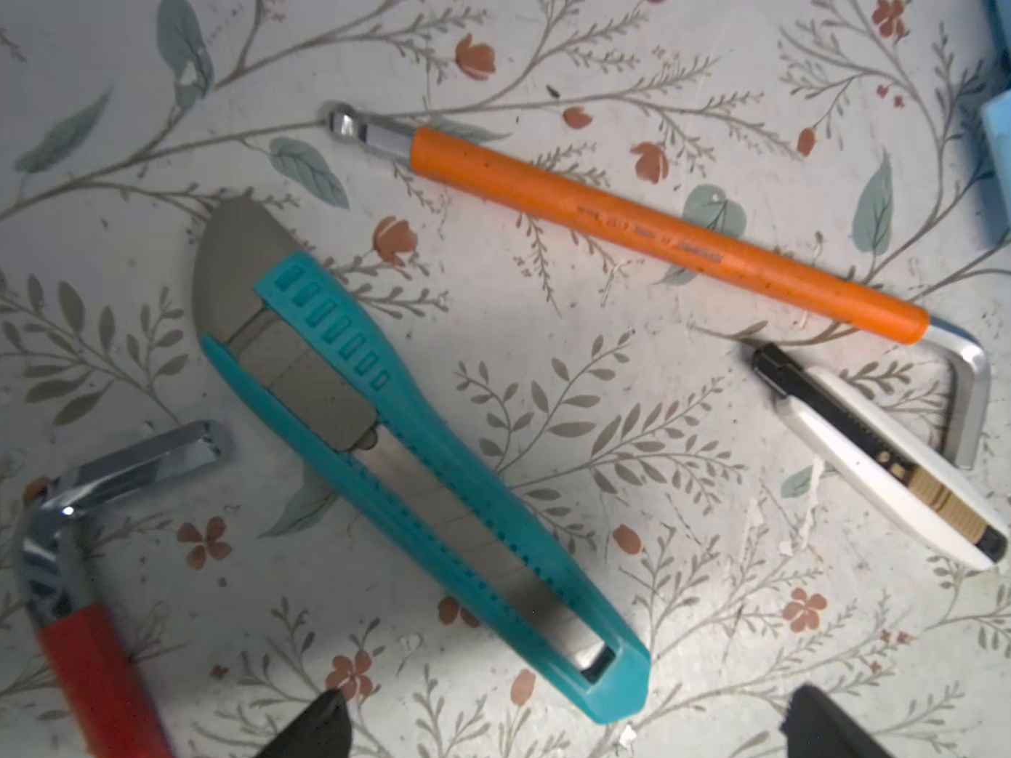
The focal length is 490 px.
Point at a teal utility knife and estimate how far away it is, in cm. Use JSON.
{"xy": [293, 343], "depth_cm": 11.7}
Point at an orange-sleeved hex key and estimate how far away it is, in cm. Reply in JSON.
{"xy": [453, 161], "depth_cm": 12.7}
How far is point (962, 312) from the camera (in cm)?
16.6
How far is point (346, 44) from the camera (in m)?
0.13
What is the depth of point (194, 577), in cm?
12.6
